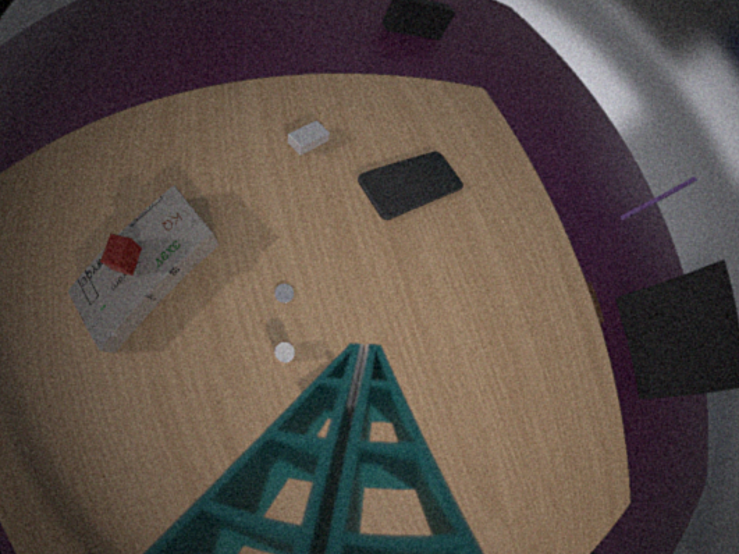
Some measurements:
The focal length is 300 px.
Is distance camera to the coin at (284,293) smaller than 0.71 metres? Answer yes or no. yes
If I'm looking through this camera, how far away is pixel (348,191), in metres? roughly 0.349 metres
Give me the depth of the box at (153,276). Give it in metres. roughly 0.231 metres
